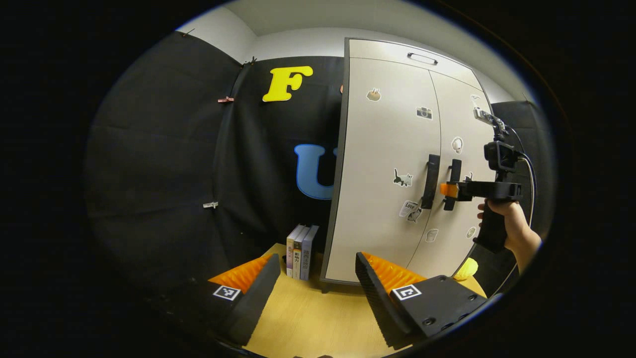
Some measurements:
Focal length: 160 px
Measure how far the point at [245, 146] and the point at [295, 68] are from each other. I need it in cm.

61.4 cm

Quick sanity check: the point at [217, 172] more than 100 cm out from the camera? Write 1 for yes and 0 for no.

0

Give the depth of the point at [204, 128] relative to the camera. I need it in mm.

621 mm

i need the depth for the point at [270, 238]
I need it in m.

0.884 m

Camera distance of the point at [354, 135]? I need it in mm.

364 mm

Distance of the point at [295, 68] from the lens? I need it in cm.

72.2 cm

